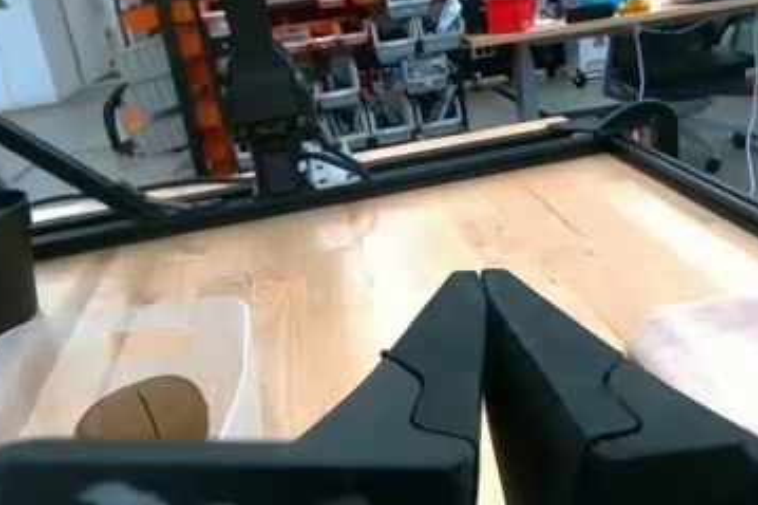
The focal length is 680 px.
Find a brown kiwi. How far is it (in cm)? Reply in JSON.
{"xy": [157, 410], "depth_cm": 34.4}
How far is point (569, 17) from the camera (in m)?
2.337
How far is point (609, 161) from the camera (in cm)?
73.3
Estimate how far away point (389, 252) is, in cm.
58.8
